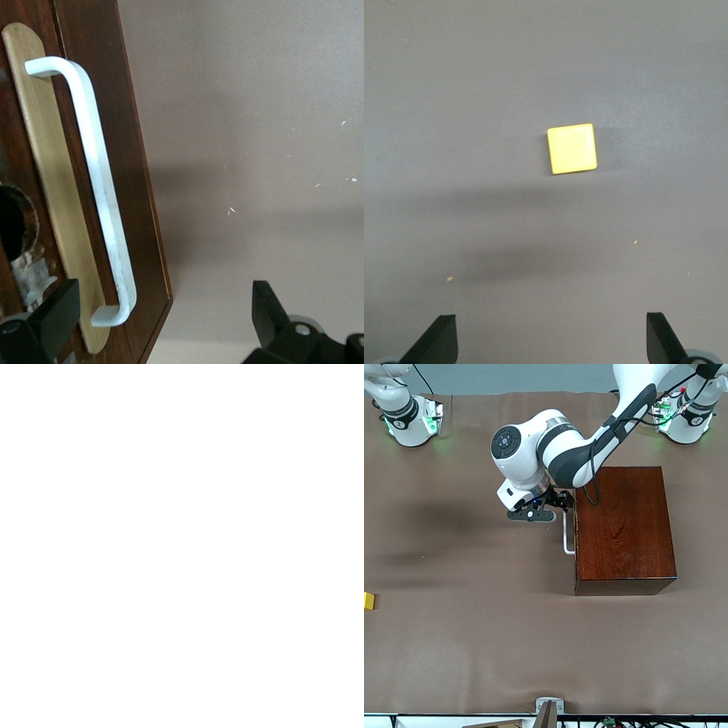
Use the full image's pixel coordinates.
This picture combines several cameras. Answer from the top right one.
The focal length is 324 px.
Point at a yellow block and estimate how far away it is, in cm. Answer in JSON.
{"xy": [572, 148], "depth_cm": 35.2}
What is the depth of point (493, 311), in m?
0.423
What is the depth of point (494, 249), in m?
0.413
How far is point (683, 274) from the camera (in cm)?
41.2
